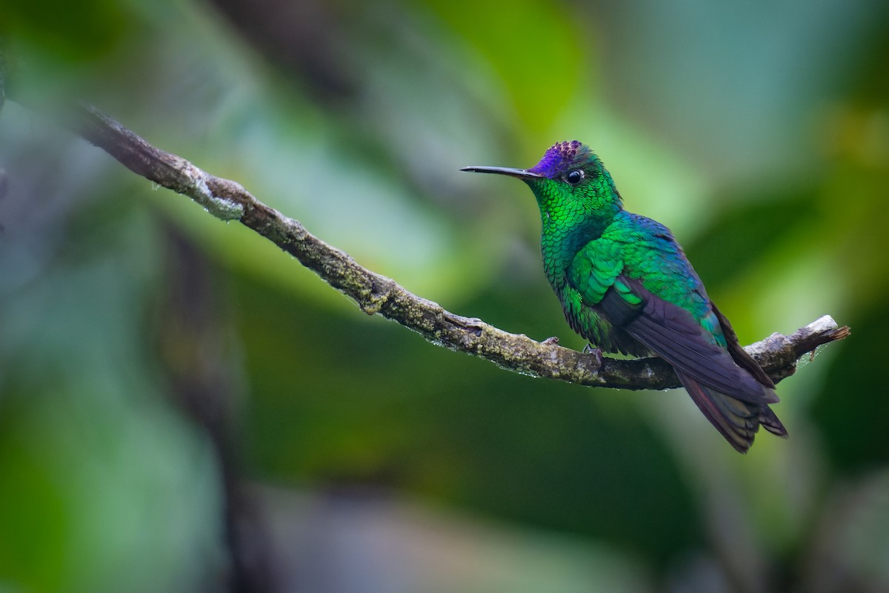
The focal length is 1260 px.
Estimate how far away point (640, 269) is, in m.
0.307
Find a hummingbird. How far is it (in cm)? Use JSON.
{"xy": [640, 290], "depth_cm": 30.4}
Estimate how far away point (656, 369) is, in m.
0.281
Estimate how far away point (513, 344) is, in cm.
25.8
